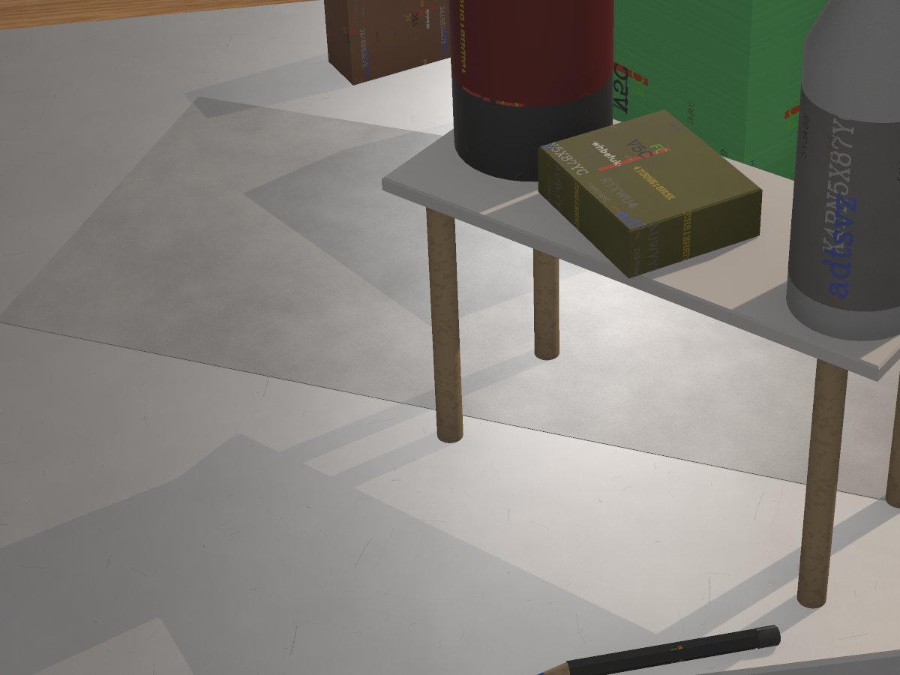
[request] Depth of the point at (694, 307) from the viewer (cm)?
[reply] Around 91.2 centimetres.
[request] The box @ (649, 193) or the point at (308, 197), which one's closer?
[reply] The box @ (649, 193).
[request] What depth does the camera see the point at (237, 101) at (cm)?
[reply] Around 136.2 centimetres.
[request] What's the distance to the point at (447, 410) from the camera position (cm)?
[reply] Around 106.1 centimetres.
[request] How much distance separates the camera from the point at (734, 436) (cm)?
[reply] Around 107.0 centimetres.
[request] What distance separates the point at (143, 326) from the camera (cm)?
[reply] Around 116.4 centimetres.
